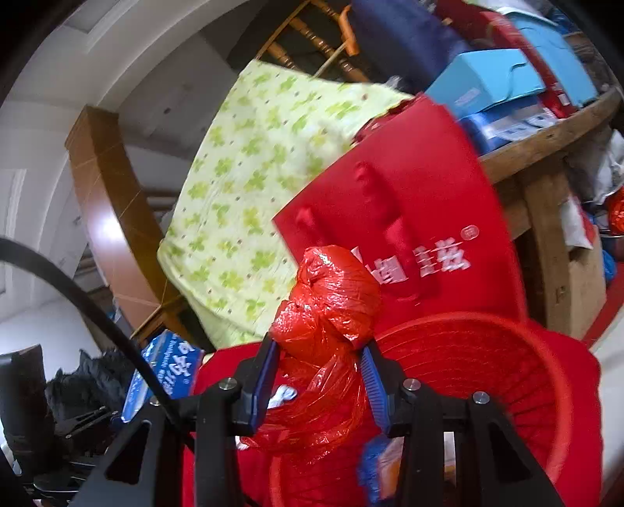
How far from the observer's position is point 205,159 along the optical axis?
3.705 ft

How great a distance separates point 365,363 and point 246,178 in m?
1.19

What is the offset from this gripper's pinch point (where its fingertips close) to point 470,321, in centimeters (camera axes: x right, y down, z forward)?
(14.2, 0.7, 5.9)

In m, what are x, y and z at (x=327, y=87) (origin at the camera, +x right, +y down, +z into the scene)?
(0.038, -0.670, 0.670)

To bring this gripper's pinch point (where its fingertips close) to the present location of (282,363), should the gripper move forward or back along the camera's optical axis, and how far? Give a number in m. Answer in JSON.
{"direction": "back", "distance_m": 0.022}

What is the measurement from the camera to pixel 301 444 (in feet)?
0.34

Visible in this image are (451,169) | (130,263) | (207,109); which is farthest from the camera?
(207,109)

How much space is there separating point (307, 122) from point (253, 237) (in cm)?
64.1

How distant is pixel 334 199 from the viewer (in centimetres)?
29.7

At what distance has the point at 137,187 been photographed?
4.273ft

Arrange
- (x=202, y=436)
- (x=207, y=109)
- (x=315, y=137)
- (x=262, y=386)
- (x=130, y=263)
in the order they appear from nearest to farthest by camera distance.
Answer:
(x=202, y=436) < (x=262, y=386) < (x=315, y=137) < (x=130, y=263) < (x=207, y=109)

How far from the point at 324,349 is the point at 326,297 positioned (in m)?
0.02

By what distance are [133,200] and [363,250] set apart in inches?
65.28

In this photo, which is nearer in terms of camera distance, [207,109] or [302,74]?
[302,74]

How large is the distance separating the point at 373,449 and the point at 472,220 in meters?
0.25

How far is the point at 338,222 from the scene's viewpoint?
316 mm

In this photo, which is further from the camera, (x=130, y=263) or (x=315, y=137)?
(x=130, y=263)

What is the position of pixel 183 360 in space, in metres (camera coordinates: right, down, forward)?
(-0.108, 0.071, 0.166)

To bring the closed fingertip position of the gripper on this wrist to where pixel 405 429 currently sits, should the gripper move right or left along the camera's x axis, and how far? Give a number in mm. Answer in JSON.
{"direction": "right", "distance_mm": 27}

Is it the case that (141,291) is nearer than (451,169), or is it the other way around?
(451,169)

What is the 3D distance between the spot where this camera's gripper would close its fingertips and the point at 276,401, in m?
0.42

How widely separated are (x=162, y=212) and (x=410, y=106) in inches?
180.20

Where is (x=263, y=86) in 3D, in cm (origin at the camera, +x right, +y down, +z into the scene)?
(-26.3, -94.2, 90.7)

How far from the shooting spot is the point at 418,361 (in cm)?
23.8

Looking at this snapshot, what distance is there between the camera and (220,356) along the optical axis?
863 mm

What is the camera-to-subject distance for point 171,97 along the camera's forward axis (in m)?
1.81

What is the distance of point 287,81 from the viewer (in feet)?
2.71
